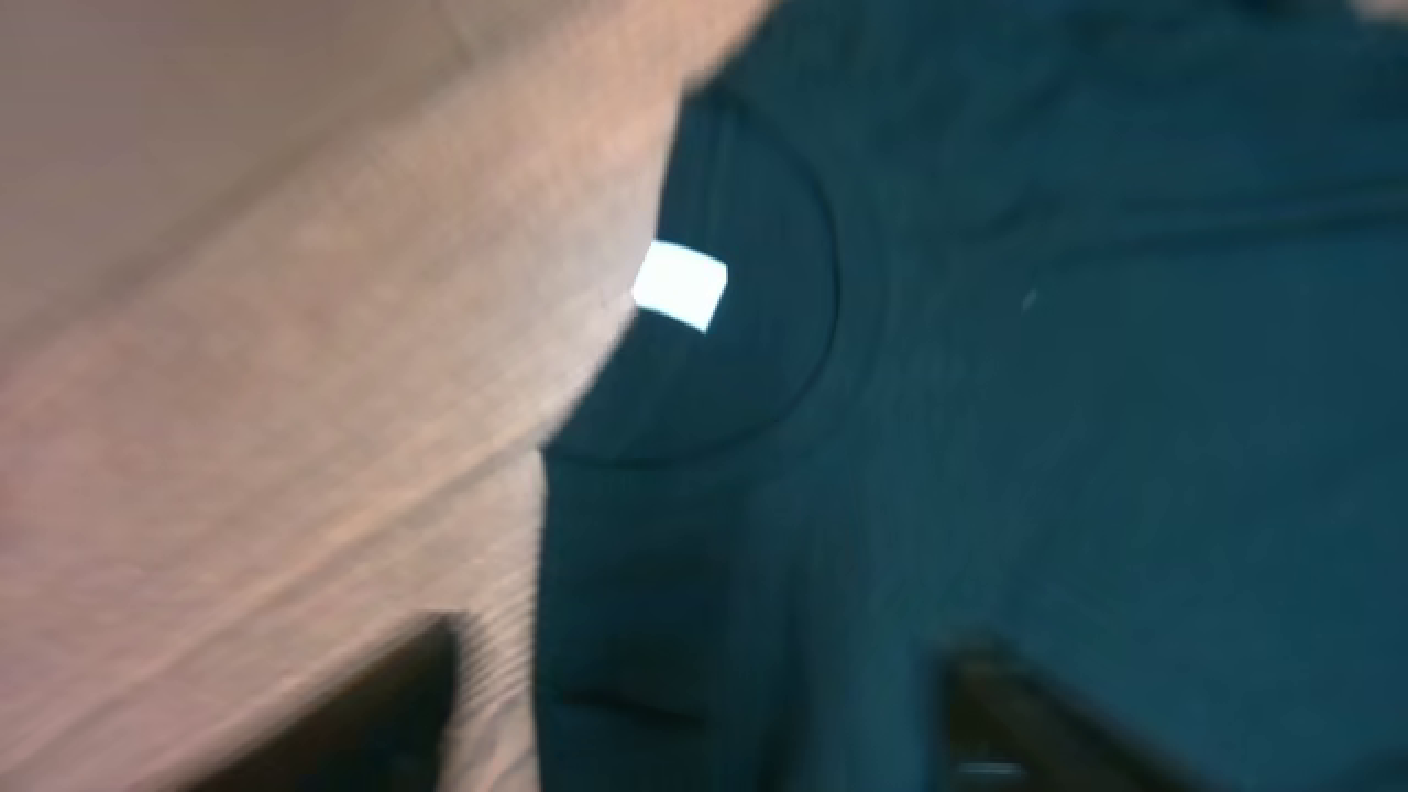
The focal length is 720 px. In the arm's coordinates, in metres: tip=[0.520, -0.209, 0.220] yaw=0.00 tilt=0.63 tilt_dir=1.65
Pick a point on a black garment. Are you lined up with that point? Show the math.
Black garment: pixel (1024, 421)
Going straight down, the gripper lands at: (732, 563)
Error right in the picture: about 0.129 m
Error up in the picture: about 0.064 m
Picture right, in the arm's axes = (cos(yaw), sin(yaw)) = (cos(0.00), sin(0.00)) = (1.000, 0.000)
Picture up, in the arm's axes = (-sin(yaw), cos(yaw)) = (0.000, 1.000)
Move = error right * picture right + error up * picture up = 0.129 * (1.000, 0.000) + 0.064 * (0.000, 1.000) = (0.129, 0.064) m
Goal = tip + move = (0.520, -0.209) + (0.129, 0.064) = (0.649, -0.145) m
Distance to move = sqrt(0.129^2 + 0.064^2) = 0.144 m
Lined up (within 0.02 m)? 0.144 >= 0.02, so no
